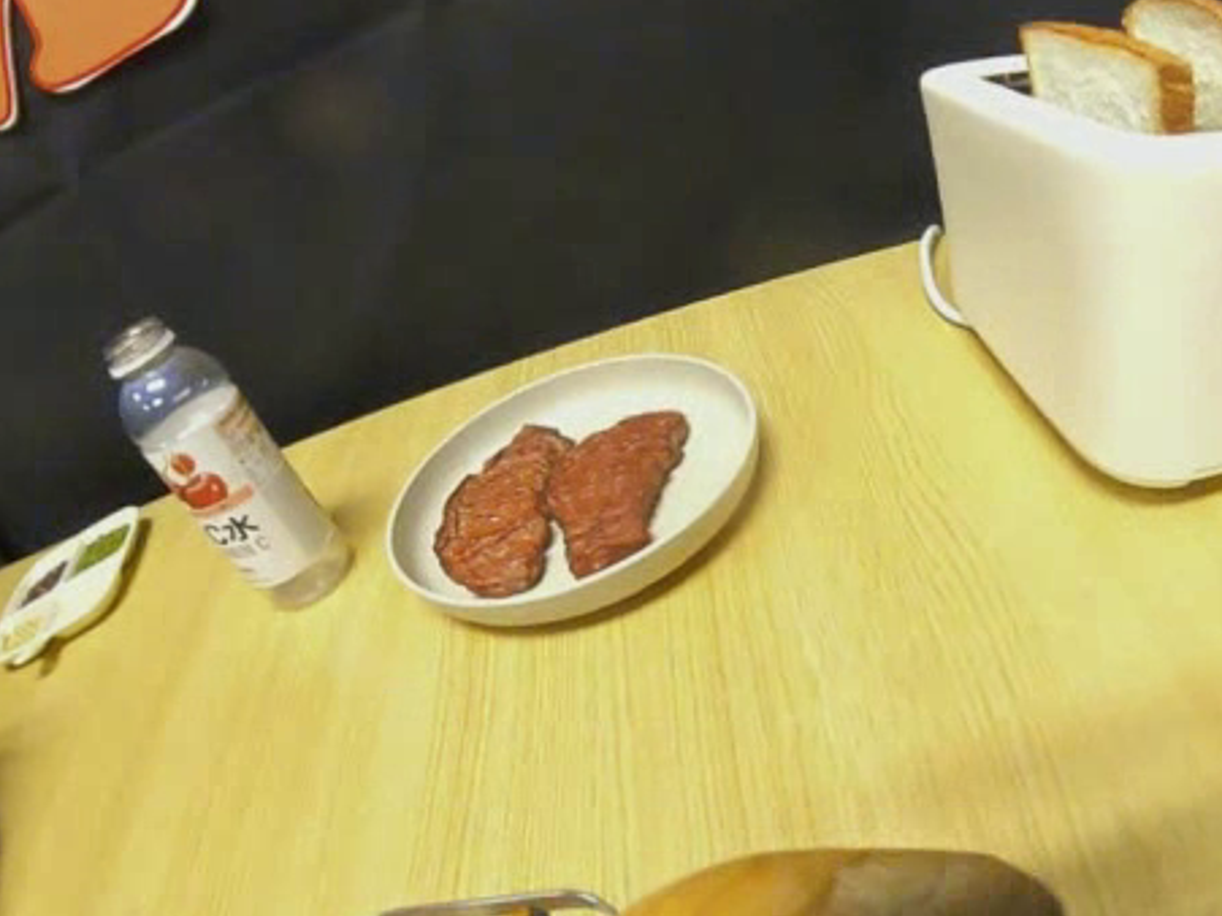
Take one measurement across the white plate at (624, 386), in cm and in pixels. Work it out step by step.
Physical size ≈ 20.5 cm
Edges: (406, 578), (755, 404)
Size in pixels = √((755 − 406)² + (578 − 404)²) = 390 px
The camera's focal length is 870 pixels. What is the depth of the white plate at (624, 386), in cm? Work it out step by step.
Depth = focal length × physical size / size in pixels = 870 × 20.5 / 390 = 45.7 cm
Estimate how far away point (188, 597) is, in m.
0.55
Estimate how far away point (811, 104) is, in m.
0.53
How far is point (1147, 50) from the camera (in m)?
0.23
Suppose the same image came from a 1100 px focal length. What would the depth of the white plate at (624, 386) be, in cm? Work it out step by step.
Depth = focal length × physical size / size in pixels = 1100 × 20.5 / 390 = 57.8 cm
